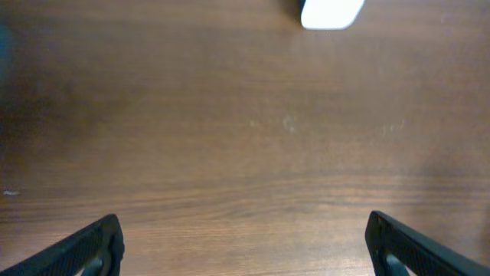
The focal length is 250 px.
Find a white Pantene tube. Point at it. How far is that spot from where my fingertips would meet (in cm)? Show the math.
Where the fingertips would meet: at (243, 226), depth ≈ 9.5 cm
White Pantene tube: at (327, 14), depth ≈ 37.4 cm
Ahead = object depth − fingertip depth = 37.4 − 9.5 = 27.9 cm
Right of the fingertips ≈ 12.4 cm
Down from the fingertips ≈ -22.1 cm
Distance = √(ahead² + right² + down²) = √(27.9² + 12.4² + (-22.1)²) = 37.7 cm
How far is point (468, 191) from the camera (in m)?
0.339
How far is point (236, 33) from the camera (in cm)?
36.8
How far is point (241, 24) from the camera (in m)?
0.375
